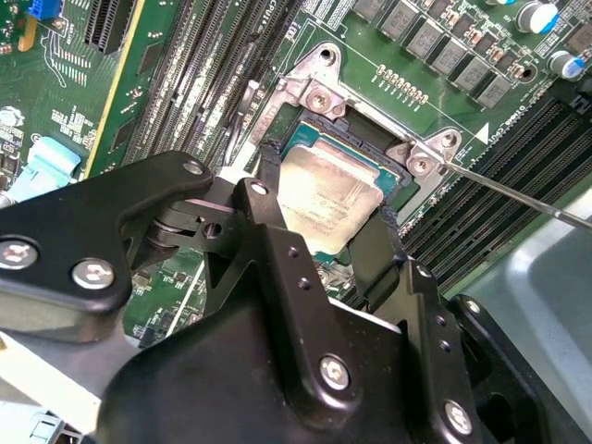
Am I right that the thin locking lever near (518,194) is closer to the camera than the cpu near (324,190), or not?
Yes
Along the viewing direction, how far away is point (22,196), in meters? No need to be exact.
Roughly 0.15 m from the viewpoint.
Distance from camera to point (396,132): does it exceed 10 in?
No
